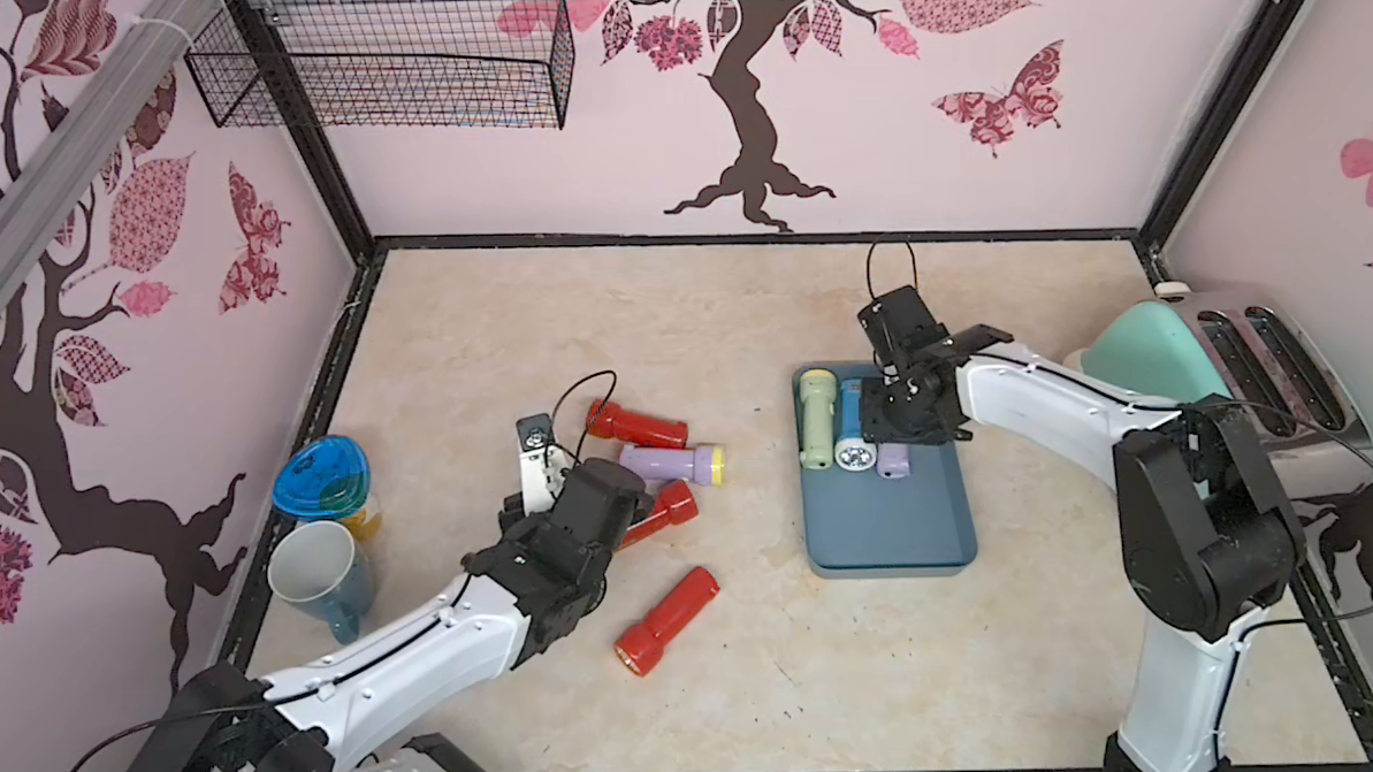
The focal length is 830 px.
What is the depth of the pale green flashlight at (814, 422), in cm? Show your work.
Real span ≈ 12.4 cm
Edges: (814, 371), (814, 472)
Span in pixels = 472 − 371 = 101 px
Depth = focal length × real span ÷ span in pixels = 830 × 12.4 ÷ 101 = 101.9 cm
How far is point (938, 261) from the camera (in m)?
1.22
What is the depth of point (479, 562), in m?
0.62
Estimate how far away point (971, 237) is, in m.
1.25
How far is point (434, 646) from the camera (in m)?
0.53
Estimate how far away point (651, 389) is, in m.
1.08
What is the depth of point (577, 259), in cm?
123.0
